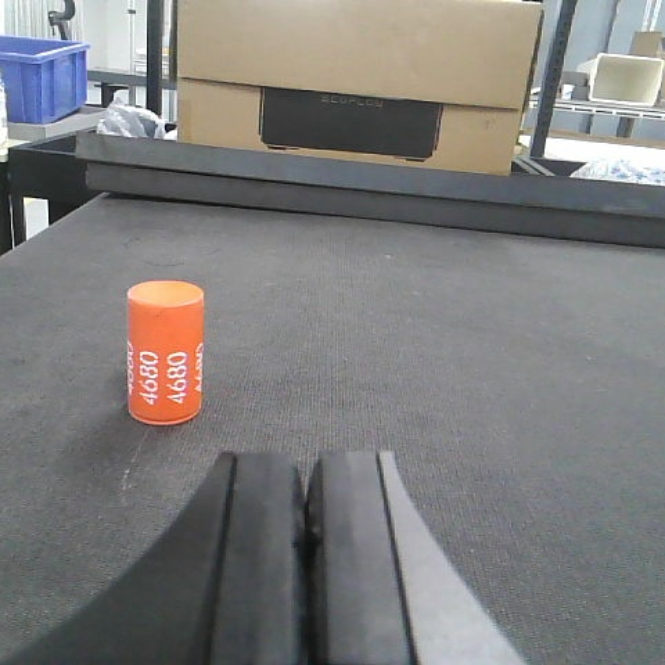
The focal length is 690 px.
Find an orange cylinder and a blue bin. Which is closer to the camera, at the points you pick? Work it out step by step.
Orange cylinder: at (166, 353), depth ≈ 39.5 cm
Blue bin: at (35, 86), depth ≈ 147.5 cm
Compare the depths: 39.5 < 147.5
Answer: orange cylinder
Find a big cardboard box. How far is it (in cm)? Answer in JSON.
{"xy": [358, 83], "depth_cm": 88.8}
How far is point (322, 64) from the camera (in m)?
0.879
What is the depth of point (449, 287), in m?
0.699
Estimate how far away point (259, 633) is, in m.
0.071
